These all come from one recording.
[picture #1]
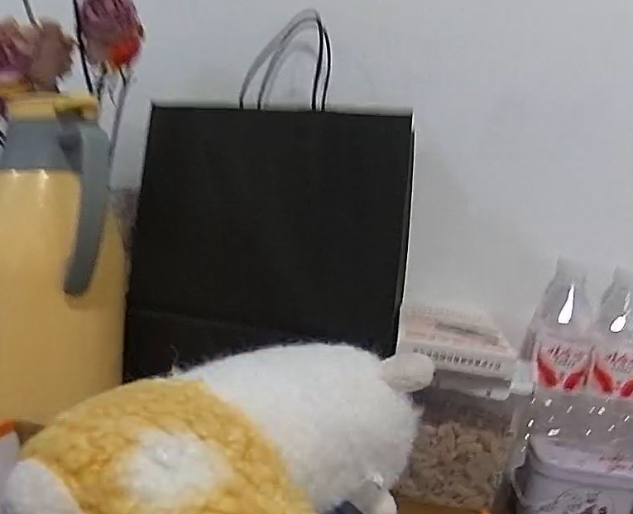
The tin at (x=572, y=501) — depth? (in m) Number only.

0.465

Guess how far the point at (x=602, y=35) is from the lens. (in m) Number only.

0.575

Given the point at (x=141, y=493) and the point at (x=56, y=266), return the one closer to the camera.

point at (x=141, y=493)

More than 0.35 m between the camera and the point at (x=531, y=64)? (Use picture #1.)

yes

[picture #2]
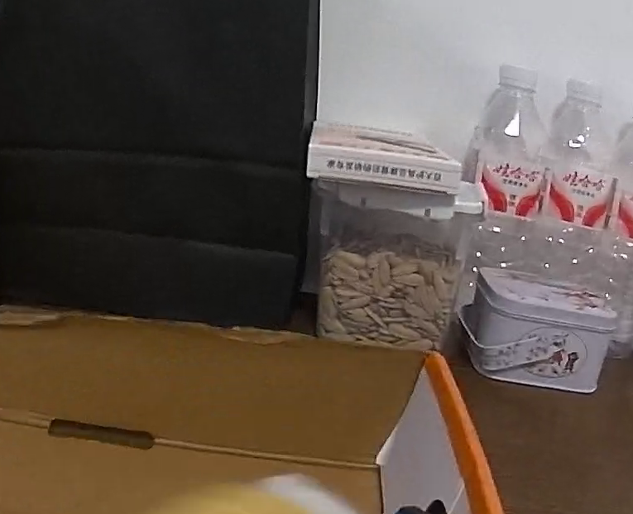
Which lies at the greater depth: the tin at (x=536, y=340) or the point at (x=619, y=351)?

point at (x=619, y=351)

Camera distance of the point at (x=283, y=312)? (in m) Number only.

0.457

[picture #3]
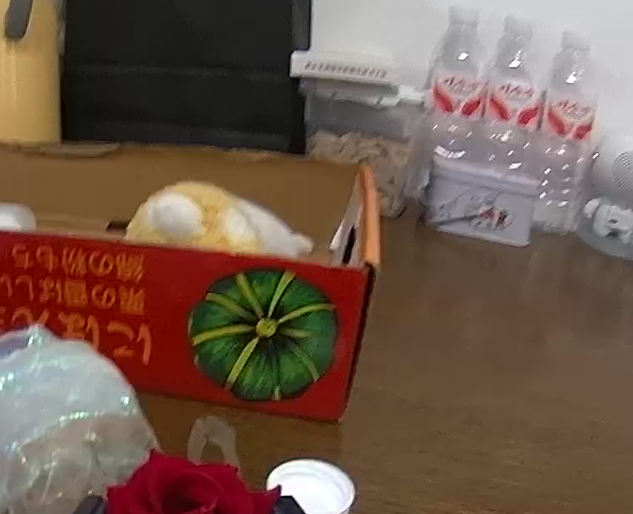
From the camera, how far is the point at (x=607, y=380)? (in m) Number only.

0.335

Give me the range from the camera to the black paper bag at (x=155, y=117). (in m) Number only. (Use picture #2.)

0.436

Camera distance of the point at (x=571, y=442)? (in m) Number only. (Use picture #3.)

0.269

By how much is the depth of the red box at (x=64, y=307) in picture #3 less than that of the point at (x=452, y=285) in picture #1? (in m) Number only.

0.378

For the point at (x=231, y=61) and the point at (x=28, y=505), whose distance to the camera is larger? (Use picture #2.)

point at (x=231, y=61)

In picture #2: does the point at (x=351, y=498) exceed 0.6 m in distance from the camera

no

